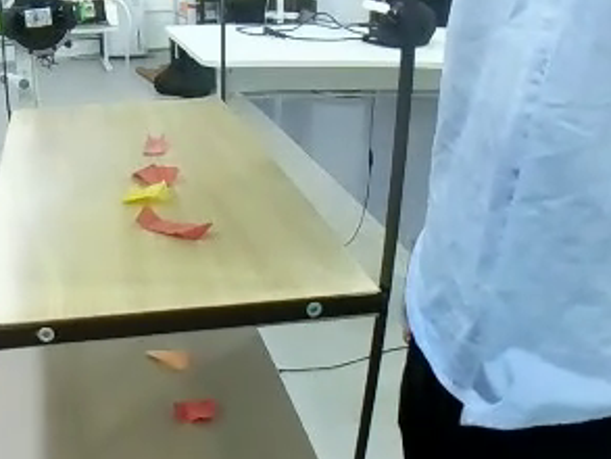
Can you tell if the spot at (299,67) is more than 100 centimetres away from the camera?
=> Yes
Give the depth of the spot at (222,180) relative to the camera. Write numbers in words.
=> Fifty centimetres
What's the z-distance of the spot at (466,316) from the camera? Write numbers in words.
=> Fifty-seven centimetres
